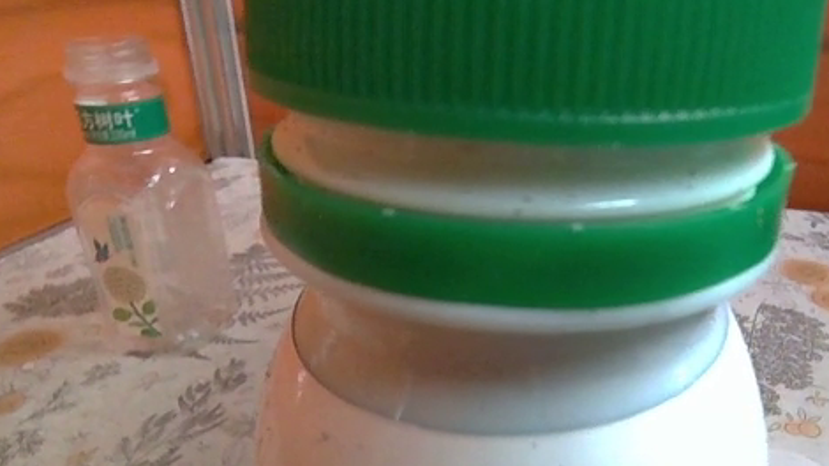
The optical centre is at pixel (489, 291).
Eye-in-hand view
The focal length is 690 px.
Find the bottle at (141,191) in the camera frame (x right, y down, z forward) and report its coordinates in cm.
(-17.1, -4.9, 33.6)
